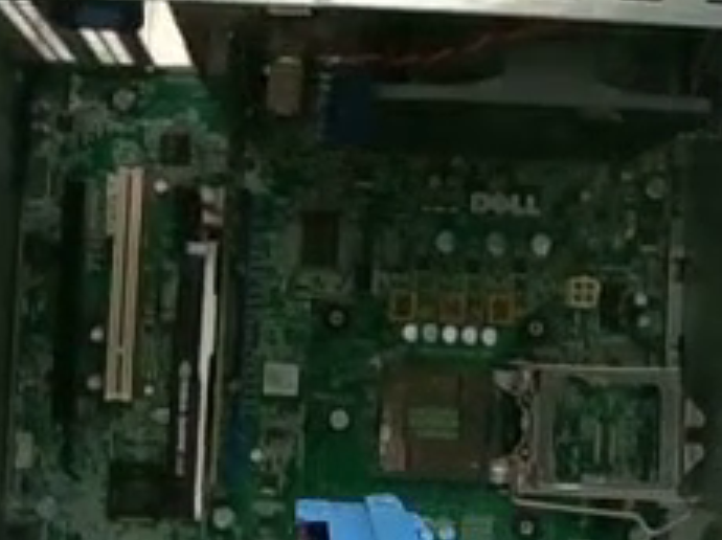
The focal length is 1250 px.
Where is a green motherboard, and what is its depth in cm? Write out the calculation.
Pixel: (274, 312)
Endpoints: (17, 386), (681, 430)
Size in the image = √((681 - 17)² + (430 - 386)²) = 665 px
True size ≈ 24.5 cm
Depth = focal length × true size / size in the image = 1250 × 24.5 / 665 = 46.1 cm
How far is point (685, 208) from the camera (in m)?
0.47
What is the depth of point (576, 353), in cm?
46.7
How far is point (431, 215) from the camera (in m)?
0.47
